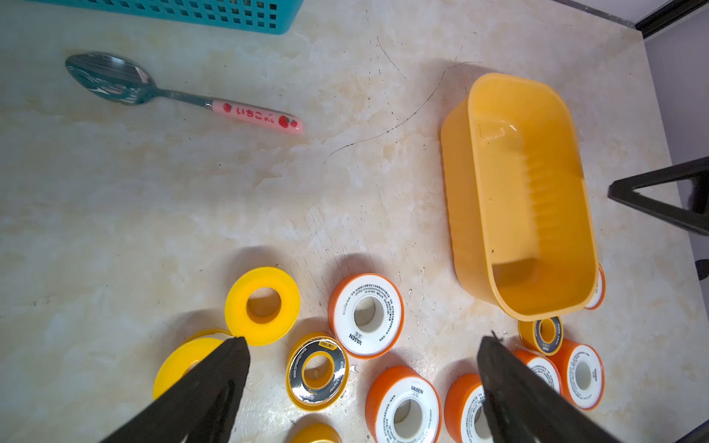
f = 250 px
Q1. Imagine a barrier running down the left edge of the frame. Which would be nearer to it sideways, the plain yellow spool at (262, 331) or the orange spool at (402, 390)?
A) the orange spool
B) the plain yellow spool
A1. B

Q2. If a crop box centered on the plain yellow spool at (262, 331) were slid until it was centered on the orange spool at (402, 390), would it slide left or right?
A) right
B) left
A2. A

